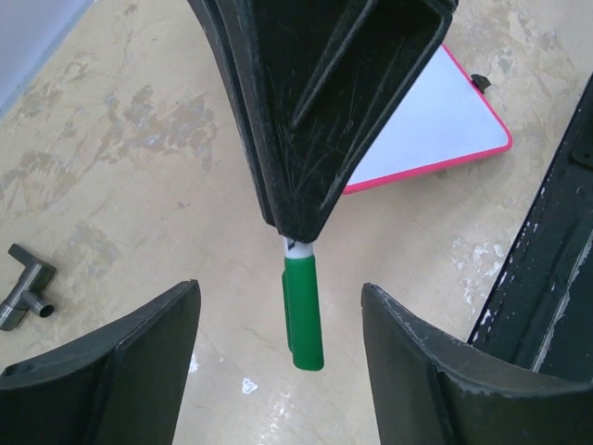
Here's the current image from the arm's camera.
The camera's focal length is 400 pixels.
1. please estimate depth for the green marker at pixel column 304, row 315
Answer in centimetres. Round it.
Its depth is about 14 cm.
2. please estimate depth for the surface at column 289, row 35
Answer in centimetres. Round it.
Its depth is about 11 cm.
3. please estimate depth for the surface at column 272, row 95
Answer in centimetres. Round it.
Its depth is about 12 cm.
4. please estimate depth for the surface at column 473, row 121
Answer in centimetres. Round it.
Its depth is about 43 cm.
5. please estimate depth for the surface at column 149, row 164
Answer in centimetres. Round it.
Its depth is about 53 cm.
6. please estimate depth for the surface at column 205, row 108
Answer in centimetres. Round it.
Its depth is about 54 cm.
